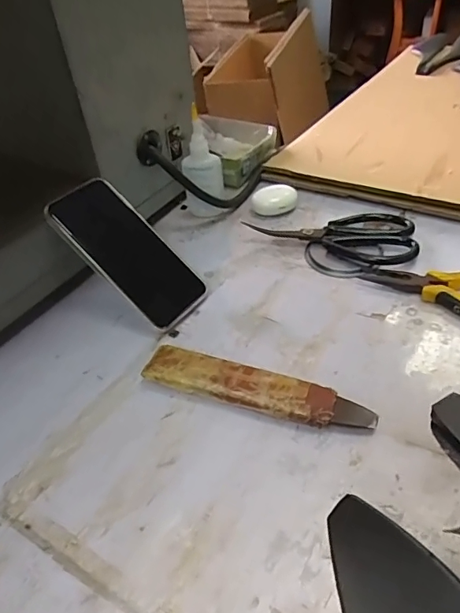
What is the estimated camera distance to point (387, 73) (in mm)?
855

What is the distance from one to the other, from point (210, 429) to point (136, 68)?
0.388 m

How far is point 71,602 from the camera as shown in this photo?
276 mm

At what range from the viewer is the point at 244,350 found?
41.7 centimetres

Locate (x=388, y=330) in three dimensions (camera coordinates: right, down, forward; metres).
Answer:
(0.144, 0.022, 0.418)

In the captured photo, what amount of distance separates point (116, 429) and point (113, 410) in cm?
1.9

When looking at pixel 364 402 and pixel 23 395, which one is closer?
pixel 364 402

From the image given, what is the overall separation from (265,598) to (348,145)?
610 millimetres

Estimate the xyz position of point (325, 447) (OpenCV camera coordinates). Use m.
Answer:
(0.070, 0.104, 0.338)

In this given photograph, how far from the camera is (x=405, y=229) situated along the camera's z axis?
508mm

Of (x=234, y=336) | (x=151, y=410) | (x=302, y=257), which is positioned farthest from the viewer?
(x=302, y=257)

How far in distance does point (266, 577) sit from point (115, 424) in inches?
6.42

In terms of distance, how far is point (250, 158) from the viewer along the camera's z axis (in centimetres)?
62.8

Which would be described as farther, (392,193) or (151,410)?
(392,193)

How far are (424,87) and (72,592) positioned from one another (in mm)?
889

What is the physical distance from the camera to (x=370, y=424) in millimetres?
340

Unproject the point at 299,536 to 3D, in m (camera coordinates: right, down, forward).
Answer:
(0.044, 0.147, 0.294)

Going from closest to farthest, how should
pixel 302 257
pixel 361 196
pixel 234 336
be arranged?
pixel 234 336
pixel 302 257
pixel 361 196

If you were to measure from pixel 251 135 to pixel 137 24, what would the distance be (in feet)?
0.848

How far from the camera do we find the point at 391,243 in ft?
1.642

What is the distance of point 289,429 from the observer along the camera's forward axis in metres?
0.351

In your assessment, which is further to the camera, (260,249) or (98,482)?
(260,249)

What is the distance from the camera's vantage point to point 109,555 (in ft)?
0.967
